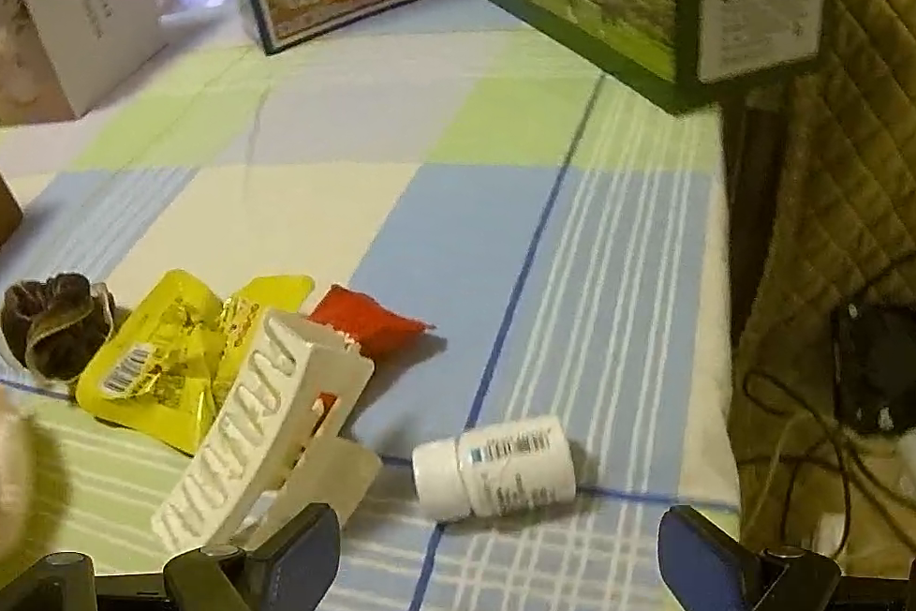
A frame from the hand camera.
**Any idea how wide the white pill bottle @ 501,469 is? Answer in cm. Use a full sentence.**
Side to side, the width of the white pill bottle @ 501,469 is about 2.7 centimeters.

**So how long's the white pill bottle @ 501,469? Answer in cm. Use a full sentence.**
The real-world length of the white pill bottle @ 501,469 comes to approximately 4.8 centimeters.

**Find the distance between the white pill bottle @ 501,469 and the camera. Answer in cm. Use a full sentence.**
Relative to the camera, the white pill bottle @ 501,469 sits at a depth of 20.6 centimeters.

